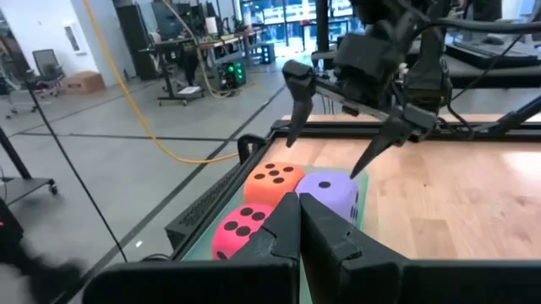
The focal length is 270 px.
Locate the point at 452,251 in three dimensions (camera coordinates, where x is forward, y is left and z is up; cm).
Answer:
(34.6, -22.9, -12.3)

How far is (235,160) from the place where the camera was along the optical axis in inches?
94.92

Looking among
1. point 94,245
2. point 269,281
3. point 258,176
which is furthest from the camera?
point 94,245

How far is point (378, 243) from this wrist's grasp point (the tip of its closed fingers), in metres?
0.046

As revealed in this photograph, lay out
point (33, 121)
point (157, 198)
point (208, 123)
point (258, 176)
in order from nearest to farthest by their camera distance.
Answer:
point (258, 176) < point (157, 198) < point (208, 123) < point (33, 121)

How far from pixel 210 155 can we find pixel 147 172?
56.2 centimetres

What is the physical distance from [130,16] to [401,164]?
18.560 feet

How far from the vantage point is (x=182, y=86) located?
15.391 ft

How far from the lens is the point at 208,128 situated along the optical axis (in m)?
3.230

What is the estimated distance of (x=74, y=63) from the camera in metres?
5.264

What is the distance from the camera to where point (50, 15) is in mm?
4854

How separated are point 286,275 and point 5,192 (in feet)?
9.474

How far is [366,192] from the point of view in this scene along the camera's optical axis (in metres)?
0.474

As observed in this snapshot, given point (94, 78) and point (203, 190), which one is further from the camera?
point (94, 78)

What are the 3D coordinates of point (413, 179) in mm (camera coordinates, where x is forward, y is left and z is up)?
(494, -255, -45)

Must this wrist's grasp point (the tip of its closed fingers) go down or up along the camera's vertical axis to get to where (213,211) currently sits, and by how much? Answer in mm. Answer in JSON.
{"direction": "down", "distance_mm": 74}

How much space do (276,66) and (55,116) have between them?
4056mm

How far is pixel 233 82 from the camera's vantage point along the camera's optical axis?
15.688 ft

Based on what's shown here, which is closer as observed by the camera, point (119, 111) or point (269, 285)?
point (269, 285)

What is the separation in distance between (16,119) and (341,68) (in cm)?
571.5

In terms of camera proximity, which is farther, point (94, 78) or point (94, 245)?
point (94, 78)

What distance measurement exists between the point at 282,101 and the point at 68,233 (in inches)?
111.52

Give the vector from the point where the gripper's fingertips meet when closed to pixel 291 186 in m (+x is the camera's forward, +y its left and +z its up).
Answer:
(0.268, -0.015, -0.024)

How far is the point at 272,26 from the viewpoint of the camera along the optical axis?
5398 millimetres

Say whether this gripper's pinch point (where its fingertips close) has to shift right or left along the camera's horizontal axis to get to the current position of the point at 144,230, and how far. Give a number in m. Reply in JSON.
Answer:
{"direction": "left", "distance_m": 0.815}

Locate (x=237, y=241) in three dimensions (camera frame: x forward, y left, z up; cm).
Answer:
(29.2, 3.8, -9.3)

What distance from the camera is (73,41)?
5.103 metres
